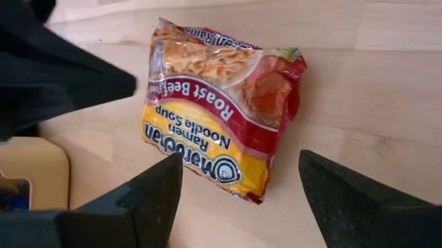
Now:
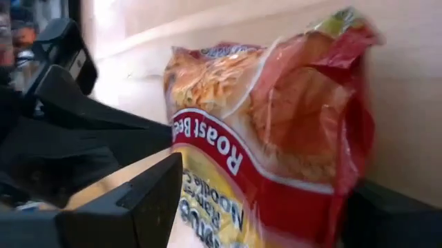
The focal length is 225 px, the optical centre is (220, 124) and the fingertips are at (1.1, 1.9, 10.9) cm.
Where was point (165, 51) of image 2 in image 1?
[141, 21]
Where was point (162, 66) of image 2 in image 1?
[140, 34]
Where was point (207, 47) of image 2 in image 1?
[190, 26]
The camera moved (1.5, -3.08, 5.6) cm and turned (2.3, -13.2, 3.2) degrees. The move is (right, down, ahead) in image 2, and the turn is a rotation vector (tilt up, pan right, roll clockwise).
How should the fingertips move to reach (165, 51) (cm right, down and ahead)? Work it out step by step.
Match in image 1: (141, 21)
Lens distortion: small
Corrected for the turn = (141, 21) rotated by (-2.3, 13.2, -3.2) degrees = (192, 40)
Parallax in x = 192 - 165 = 27 px
Pixels from centre = 192 - 220 = -28 px
Depth = (focal length × move right - pixels from centre × move ahead) / parallax = (225 × 1.5 - (-28) × 5.6) / 27 = (337.5 - (-156.8)) / 27 = 494.3 / 27 = 18.3 cm
Right of the camera = (x - centre x) × depth / focal length = (165 - 220) × 18.3 / 225 = -4.5 cm
Down from the camera = (y - centre y) × depth / focal length = (51 - 124) × 18.3 / 225 = -5.9 cm
From the fingertips = (right, down, depth) - fingertips = (-4.5, -5.9, 18.3) - (1.1, 1.9, 10.9) = (-5.6, -7.8, 7.4) cm
Between the fingers? no
